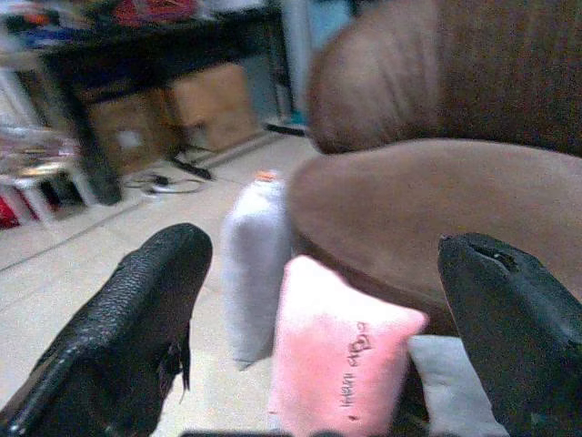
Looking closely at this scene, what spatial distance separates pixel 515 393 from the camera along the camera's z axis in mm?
71

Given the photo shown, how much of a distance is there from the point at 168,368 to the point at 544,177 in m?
0.75

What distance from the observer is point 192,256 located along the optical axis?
88mm

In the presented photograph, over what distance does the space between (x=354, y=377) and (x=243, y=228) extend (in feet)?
1.10

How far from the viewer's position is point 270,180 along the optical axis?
882mm

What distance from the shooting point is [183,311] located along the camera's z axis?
8.1 centimetres

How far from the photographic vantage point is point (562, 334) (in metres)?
0.06

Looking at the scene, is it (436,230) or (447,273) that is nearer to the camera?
(447,273)

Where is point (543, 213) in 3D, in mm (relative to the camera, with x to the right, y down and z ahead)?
(368, -7, 551)

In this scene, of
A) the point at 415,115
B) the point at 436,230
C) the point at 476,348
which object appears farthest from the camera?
the point at 415,115

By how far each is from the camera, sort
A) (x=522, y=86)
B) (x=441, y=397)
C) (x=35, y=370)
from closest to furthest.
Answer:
(x=35, y=370)
(x=441, y=397)
(x=522, y=86)

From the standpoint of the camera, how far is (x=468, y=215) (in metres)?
0.57

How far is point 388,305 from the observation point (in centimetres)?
53.2

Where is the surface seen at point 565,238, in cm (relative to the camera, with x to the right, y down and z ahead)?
(36.7, 2.7, 50.6)

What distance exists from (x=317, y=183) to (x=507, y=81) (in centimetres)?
47.2

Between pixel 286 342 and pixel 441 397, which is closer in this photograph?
pixel 441 397

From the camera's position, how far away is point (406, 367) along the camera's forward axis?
0.51 meters

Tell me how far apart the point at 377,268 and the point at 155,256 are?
1.731 feet

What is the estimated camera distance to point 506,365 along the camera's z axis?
0.07m

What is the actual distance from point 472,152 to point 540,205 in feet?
0.87

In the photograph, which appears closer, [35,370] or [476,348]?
[35,370]

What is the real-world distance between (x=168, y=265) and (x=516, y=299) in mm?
68

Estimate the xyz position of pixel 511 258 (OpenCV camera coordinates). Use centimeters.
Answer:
(4.6, 0.8, 7.8)
